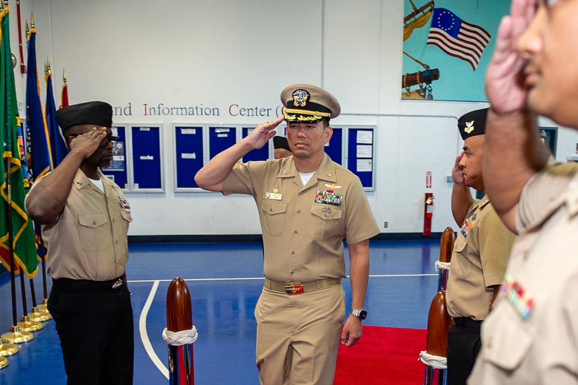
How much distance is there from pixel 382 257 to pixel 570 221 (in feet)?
23.0

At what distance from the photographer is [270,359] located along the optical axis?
2.29 meters

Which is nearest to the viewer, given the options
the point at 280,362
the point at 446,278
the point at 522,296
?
the point at 522,296

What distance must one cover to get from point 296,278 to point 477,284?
90 cm

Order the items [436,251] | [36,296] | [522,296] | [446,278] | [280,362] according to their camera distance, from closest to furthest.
1. [522,296]
2. [280,362]
3. [446,278]
4. [36,296]
5. [436,251]

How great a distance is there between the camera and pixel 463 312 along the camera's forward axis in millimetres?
2033

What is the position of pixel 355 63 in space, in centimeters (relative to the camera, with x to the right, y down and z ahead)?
(134, -260, 851)

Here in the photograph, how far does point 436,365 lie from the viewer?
5.53 feet

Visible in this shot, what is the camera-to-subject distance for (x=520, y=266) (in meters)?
0.72

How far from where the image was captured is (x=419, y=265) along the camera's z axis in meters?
6.93

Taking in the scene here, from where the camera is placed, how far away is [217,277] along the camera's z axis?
6.14 metres

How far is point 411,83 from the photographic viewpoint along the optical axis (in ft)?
28.6

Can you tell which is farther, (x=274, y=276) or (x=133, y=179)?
(x=133, y=179)

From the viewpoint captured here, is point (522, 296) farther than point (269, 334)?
No

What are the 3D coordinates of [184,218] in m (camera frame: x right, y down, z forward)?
(-2.10, 0.52, 8.47)

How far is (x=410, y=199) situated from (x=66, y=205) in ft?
24.7

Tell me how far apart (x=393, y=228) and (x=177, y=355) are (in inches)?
300

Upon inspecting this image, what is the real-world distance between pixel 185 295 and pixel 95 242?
1.04 metres

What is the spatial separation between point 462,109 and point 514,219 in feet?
28.8

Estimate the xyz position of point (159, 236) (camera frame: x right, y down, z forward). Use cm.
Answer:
(-259, 88, 841)

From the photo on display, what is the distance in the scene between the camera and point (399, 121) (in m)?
8.77

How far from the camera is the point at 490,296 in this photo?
1.97 metres

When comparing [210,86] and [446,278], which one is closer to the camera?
[446,278]
